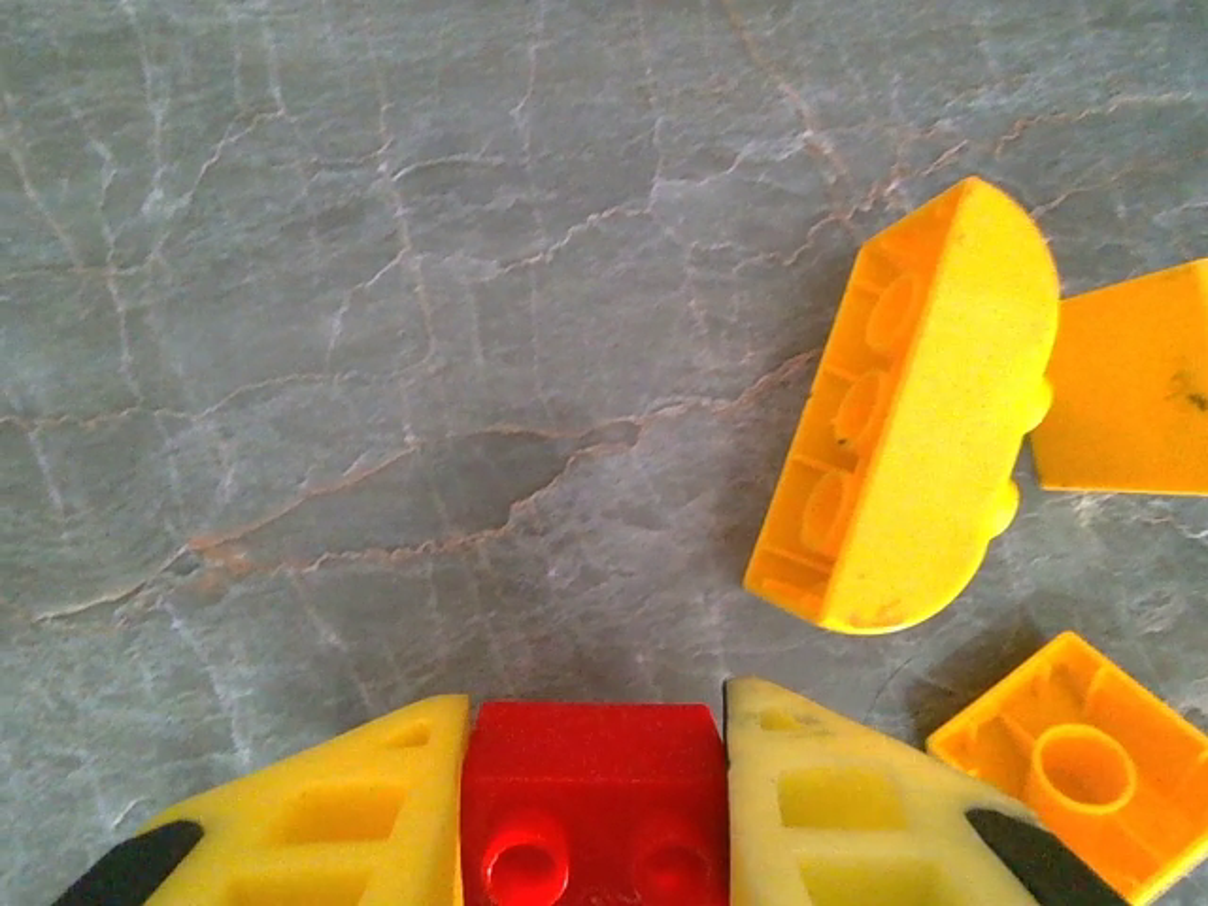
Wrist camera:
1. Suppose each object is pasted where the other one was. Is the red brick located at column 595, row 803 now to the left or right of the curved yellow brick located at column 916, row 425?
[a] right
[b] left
a
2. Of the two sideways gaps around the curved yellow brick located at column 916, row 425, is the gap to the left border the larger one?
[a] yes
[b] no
a
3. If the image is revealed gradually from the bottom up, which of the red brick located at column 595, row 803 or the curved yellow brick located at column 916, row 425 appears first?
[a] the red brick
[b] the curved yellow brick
a
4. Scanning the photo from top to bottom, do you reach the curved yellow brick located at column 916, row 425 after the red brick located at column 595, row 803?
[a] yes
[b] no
b
